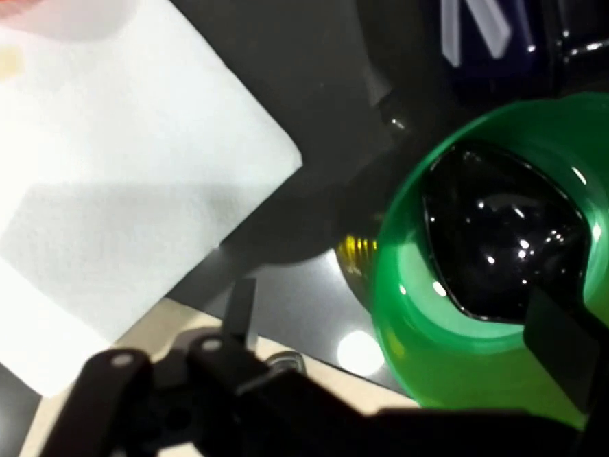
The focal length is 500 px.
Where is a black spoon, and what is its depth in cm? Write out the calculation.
Pixel: (505, 234)
Edge pixels: (434, 270), (558, 189)
Apparent span = √((558 − 434)² + (270 − 189)²) = 148 px
Actual span ≈ 5.2 cm
Depth = focal length × actual span ÷ apparent span = 500 × 5.2 ÷ 148 = 17.6 cm
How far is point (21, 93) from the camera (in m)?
0.191
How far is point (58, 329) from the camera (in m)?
0.215
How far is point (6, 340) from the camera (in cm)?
21.6
